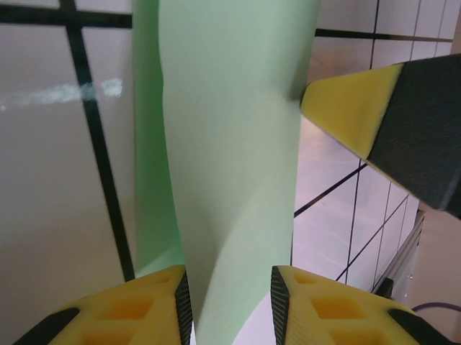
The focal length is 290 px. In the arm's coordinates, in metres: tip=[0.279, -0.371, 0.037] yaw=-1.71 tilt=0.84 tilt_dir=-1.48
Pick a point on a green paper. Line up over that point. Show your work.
Green paper: at (234, 57)
Going straight down, the gripper lands at: (184, 249)
Error right in the picture ≈ 0.026 m
Error up in the picture ≈ 0.070 m
Picture right, in the arm's axes = (cos(yaw), sin(yaw)) = (cos(-1.71), sin(-1.71)) = (-0.139, -0.990)
Picture up, in the arm's axes = (-sin(yaw), cos(yaw)) = (0.990, -0.139)
Move = error right × picture right + error up × picture up = 0.026 × (-0.139, -0.990) + 0.070 × (0.990, -0.139) = (0.066, -0.035) m
Goal = tip + move = (0.279, -0.371) + (0.066, -0.035) = (0.345, -0.406) m
Distance to move = √(0.066² + (-0.035)²) = 0.075 m
Lined up before the move (within 0.02 m)? 0.075 ≥ 0.02, so no
